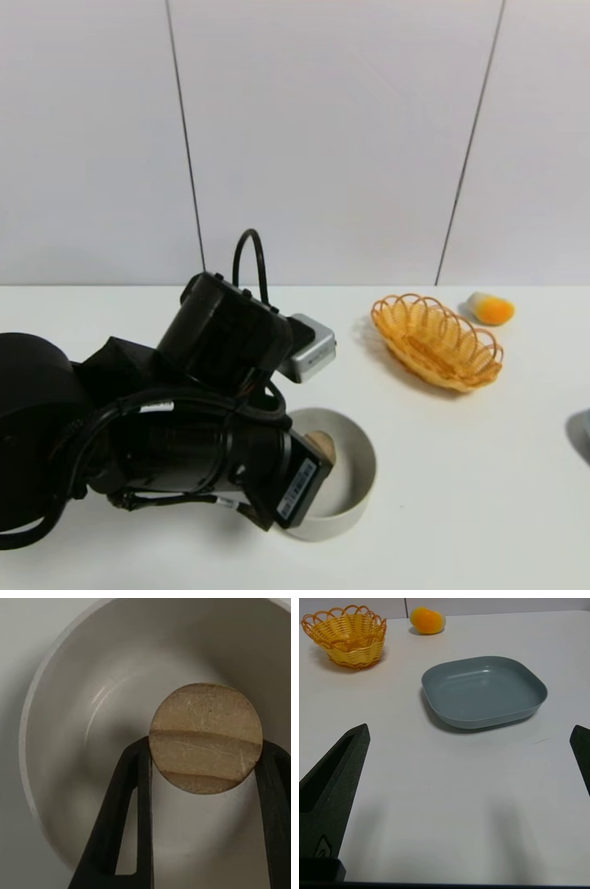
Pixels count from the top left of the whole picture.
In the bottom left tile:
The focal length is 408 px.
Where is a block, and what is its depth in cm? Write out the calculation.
Location: (205, 738)
Opposite edges: (148, 738), (263, 738)
Span in pixels = 263 - 148 = 115 px
True span ~ 3.3 cm
Distance = focal length * true span / span in pixels = 408 * 3.3 / 115 = 11.7 cm
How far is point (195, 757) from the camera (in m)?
0.118
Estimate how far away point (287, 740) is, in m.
0.176
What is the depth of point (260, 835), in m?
0.177
